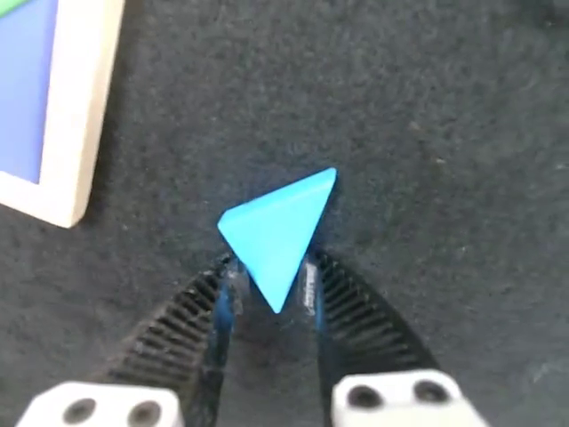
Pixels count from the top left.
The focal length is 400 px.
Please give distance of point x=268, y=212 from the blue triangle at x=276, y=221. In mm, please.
Approximately 4mm.
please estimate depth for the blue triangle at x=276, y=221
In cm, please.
I'd say 11cm.
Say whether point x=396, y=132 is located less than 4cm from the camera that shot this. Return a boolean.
false
